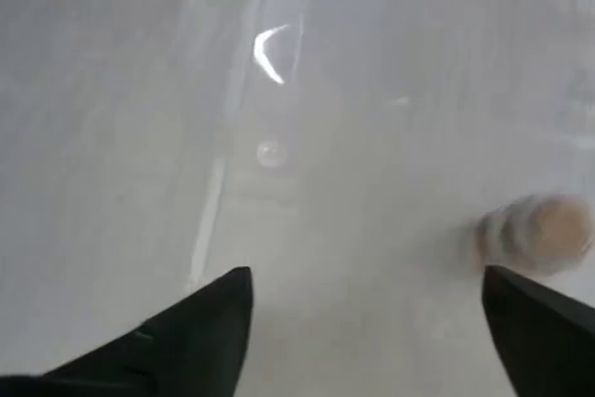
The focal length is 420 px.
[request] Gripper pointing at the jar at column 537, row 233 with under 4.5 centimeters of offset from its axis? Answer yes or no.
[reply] no
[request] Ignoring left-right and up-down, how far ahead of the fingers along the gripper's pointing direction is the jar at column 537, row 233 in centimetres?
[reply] ~8.6 centimeters
